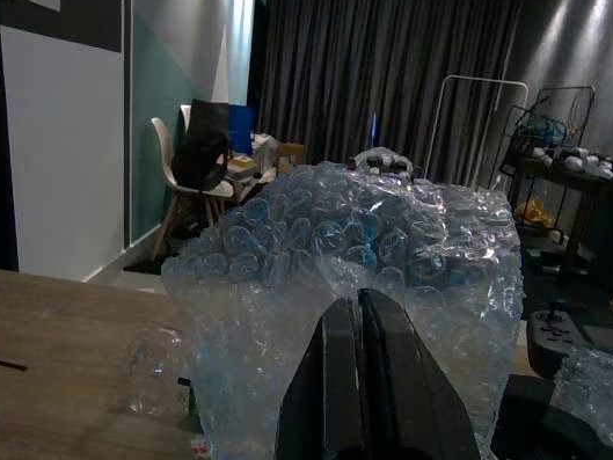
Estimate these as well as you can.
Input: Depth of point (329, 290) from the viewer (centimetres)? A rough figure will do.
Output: 13 centimetres
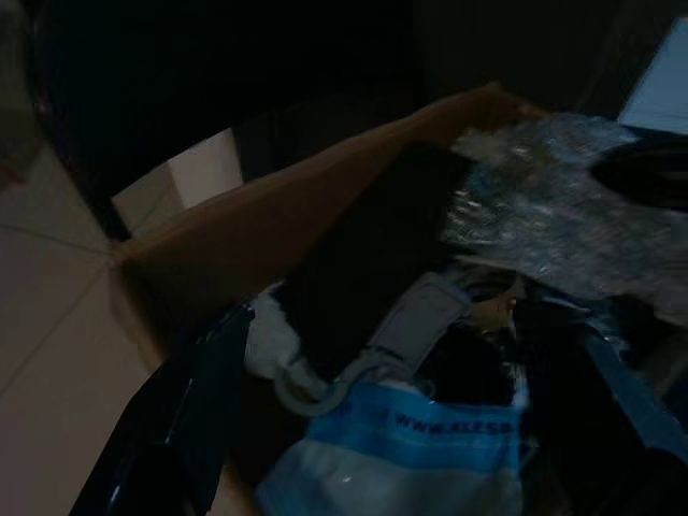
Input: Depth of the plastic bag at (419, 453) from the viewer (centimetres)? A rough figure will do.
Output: 35 centimetres
